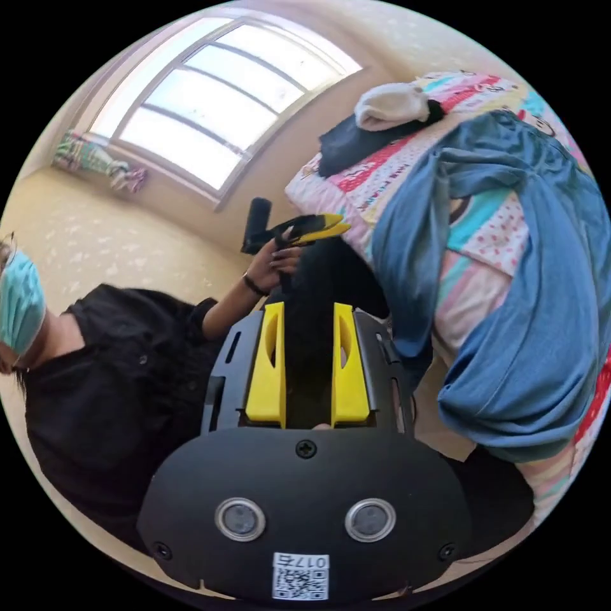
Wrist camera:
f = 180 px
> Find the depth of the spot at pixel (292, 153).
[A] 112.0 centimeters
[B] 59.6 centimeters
[A] 112.0 centimeters
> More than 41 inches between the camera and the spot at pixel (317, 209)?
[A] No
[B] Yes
[A] No
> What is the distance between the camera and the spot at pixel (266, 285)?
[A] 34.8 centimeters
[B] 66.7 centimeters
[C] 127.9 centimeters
[A] 34.8 centimeters
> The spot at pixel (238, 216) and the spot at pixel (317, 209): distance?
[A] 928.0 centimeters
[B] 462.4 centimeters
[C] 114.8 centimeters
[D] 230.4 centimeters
[C] 114.8 centimeters
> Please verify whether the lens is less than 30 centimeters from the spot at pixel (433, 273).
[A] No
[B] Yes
[B] Yes
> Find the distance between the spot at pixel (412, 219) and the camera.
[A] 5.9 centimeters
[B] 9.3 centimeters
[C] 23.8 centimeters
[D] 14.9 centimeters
[C] 23.8 centimeters
